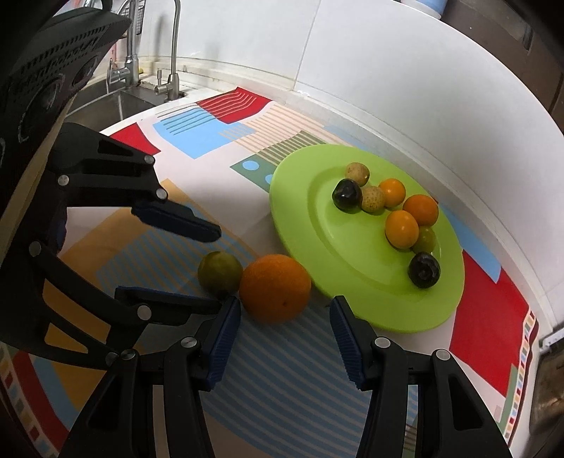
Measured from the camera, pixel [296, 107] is 29.0cm away.
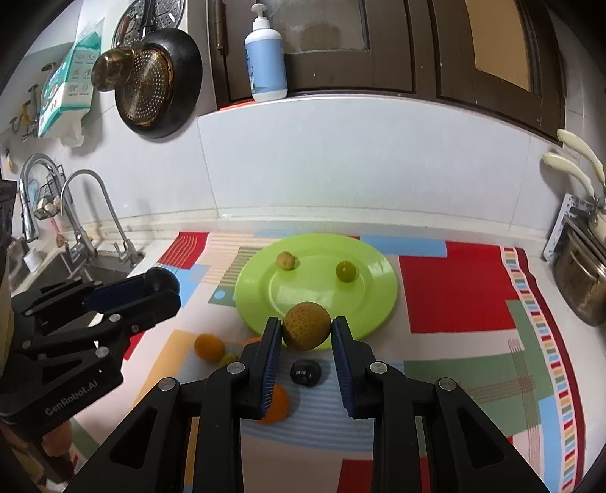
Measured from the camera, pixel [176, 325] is 28.5cm away.
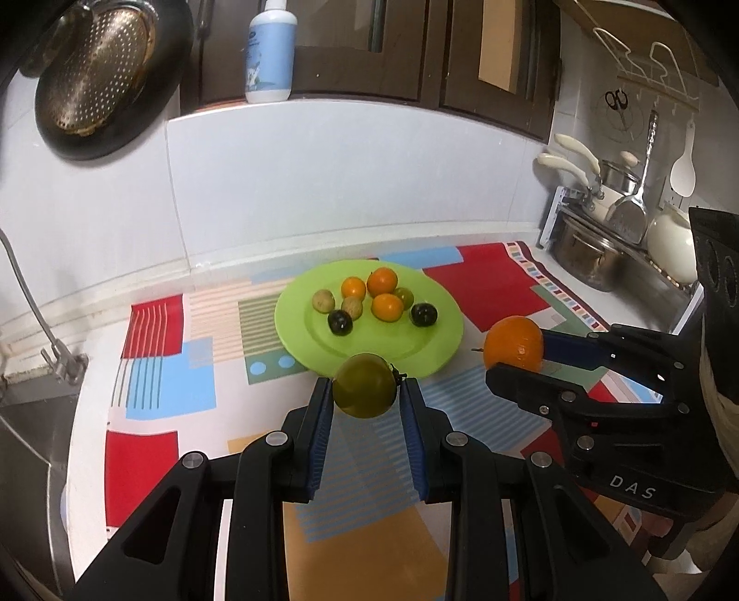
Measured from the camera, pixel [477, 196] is 46.0cm away.
